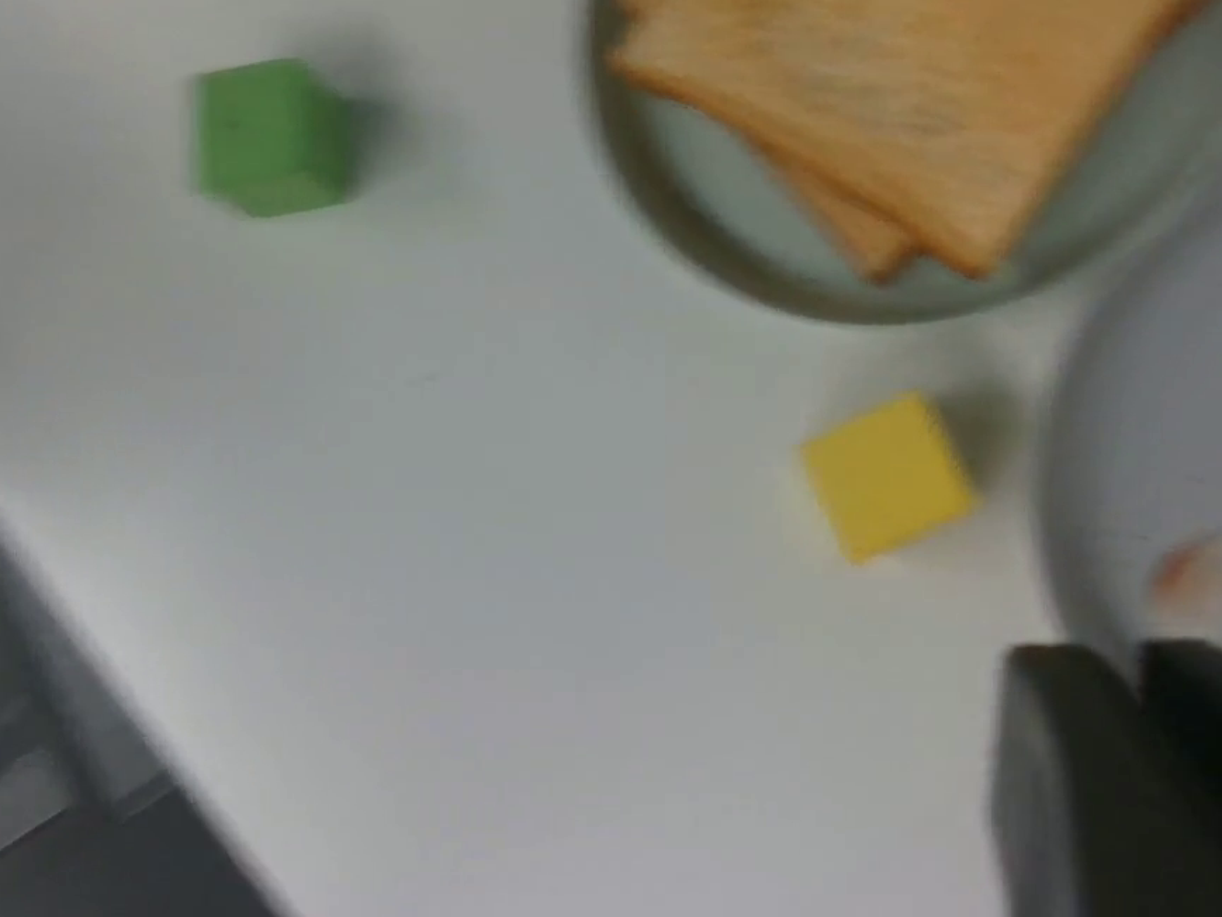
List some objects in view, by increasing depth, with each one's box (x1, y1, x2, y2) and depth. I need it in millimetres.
yellow cube: [803, 394, 976, 563]; 322 mm
toast slice: [759, 149, 922, 284]; 347 mm
green cube: [195, 59, 353, 218]; 376 mm

